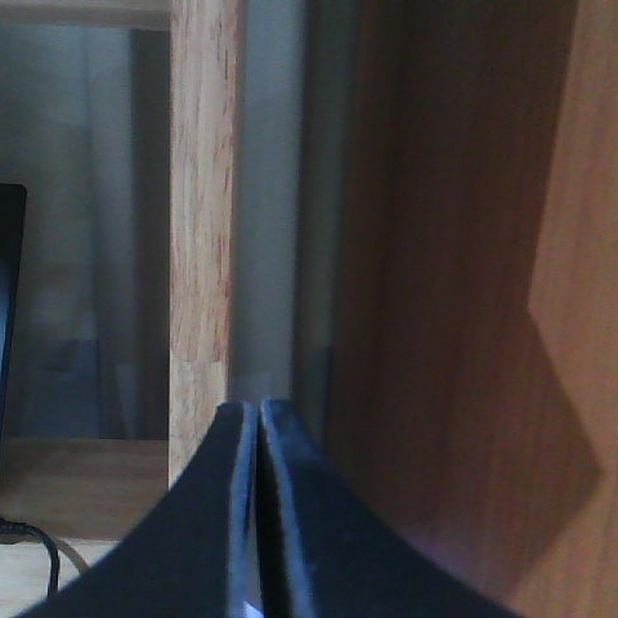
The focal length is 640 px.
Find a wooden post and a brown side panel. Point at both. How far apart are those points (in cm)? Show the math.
Wooden post: pixel (202, 232), depth: about 22.6 cm
Brown side panel: pixel (486, 295), depth: about 37.1 cm
Offset in the image plane: about 15.6 cm
Depth offset = 37.1 - 22.6 = 14.5 cm
Distance = sqrt(offset in the image plane^2 + depth offset^2) = sqrt(15.6^2 + 14.5^2) = 21.3 cm
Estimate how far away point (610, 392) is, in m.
0.283
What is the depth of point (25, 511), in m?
0.417
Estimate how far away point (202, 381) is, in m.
0.237
